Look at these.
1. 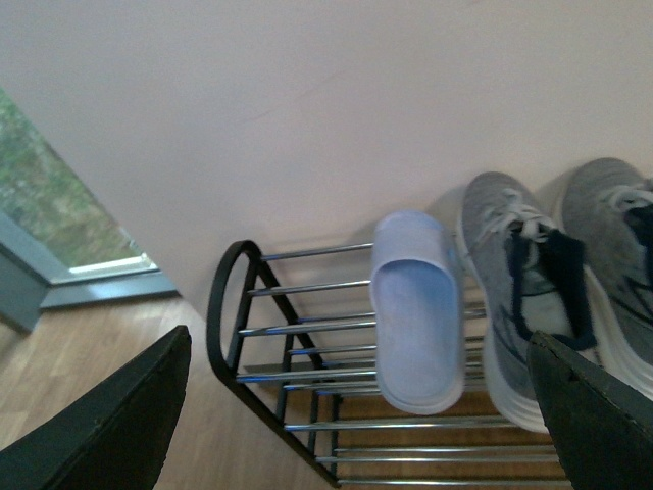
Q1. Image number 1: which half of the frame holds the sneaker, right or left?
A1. right

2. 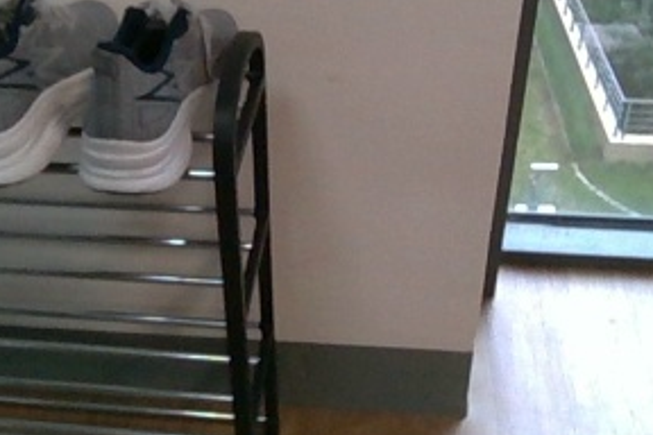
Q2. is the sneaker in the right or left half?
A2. left

